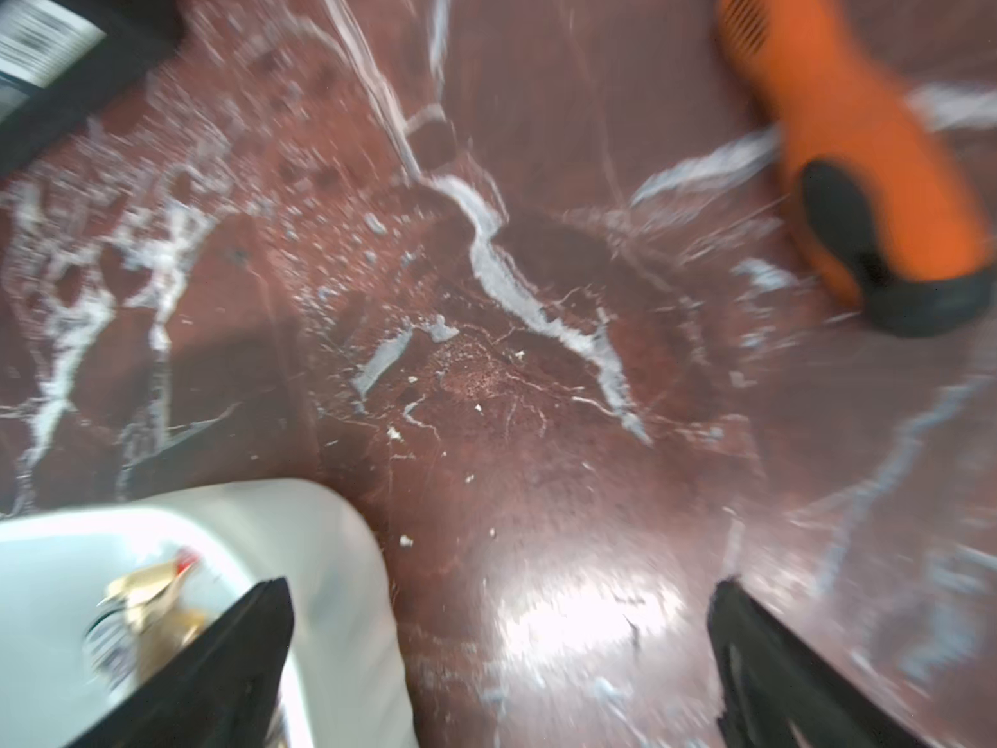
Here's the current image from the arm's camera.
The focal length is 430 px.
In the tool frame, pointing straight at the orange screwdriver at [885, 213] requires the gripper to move up.
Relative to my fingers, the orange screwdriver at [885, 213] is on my right.
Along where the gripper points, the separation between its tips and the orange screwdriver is 38 millimetres.
